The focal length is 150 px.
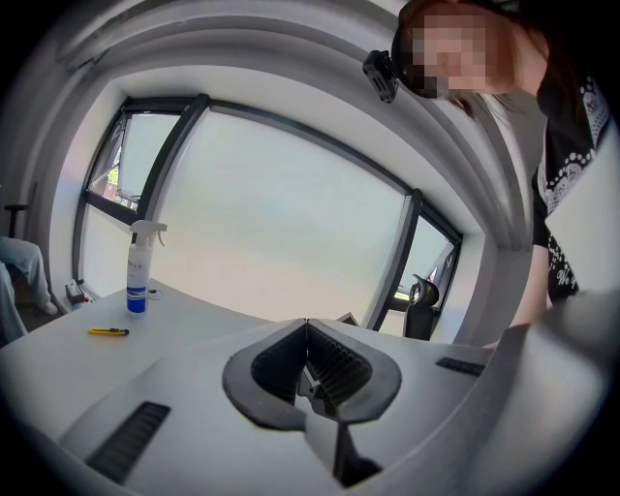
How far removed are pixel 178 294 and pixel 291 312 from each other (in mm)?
644

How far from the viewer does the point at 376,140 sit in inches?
25.44

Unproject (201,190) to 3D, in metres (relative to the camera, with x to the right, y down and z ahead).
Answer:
(-0.618, -0.329, 0.692)

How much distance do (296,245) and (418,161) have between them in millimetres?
867

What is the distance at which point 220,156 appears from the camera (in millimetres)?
696

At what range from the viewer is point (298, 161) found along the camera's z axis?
2.630ft

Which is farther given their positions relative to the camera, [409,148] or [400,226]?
[400,226]

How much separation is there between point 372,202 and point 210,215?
1.018 meters

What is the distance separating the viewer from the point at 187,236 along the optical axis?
0.698 metres

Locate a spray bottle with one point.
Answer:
(138, 271)

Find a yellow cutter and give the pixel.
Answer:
[108,332]

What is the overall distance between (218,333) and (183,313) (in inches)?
5.07

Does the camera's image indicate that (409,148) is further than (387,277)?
No

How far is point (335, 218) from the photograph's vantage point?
0.884 m

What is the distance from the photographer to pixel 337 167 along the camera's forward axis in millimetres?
854

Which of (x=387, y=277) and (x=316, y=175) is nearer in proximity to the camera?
(x=316, y=175)

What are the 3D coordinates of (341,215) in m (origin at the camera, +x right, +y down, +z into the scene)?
(0.204, -0.202, 0.891)

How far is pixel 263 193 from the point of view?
77.9 cm

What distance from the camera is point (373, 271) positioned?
981 millimetres
